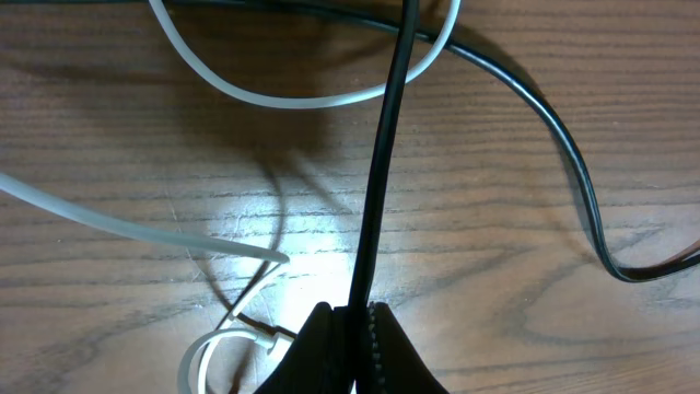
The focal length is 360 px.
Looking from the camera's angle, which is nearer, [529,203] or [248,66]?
[248,66]

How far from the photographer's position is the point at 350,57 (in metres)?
0.116

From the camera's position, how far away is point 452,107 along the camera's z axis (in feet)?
0.430

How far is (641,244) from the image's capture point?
18.2cm

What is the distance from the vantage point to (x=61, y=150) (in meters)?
0.108

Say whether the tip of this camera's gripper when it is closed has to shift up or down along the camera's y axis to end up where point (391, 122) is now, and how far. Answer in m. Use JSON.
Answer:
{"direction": "up", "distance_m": 0.053}

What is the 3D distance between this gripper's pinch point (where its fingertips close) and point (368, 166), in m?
0.059

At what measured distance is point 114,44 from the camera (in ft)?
0.330

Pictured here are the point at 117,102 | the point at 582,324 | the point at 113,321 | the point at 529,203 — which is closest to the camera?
the point at 117,102

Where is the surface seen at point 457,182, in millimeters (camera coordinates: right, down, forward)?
(42, -6, 143)

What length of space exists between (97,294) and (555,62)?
0.622 ft

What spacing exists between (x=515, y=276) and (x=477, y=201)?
4.9 cm

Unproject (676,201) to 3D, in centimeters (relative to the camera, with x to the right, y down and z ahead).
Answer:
(16.2, 0.2, 17.6)

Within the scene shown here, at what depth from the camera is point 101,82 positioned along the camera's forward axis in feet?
0.339

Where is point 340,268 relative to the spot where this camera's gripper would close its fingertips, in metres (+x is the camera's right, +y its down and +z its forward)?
(-0.004, -0.005, 0.051)

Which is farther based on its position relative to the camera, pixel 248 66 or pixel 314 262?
pixel 314 262

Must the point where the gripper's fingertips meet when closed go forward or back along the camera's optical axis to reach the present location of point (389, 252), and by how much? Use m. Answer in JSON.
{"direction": "forward", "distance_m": 0.053}

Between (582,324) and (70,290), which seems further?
(582,324)

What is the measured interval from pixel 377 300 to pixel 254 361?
60 mm

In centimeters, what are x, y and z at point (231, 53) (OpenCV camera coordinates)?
(-3.7, -4.4, 10.8)

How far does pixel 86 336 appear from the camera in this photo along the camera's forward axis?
0.132 meters

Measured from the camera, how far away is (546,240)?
16.6 centimetres

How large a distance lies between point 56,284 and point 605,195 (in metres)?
0.227

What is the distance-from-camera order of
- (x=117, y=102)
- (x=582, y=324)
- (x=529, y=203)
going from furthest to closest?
1. (x=582, y=324)
2. (x=529, y=203)
3. (x=117, y=102)

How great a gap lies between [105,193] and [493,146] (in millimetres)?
141

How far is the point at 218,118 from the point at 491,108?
0.099 metres

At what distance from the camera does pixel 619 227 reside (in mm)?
174
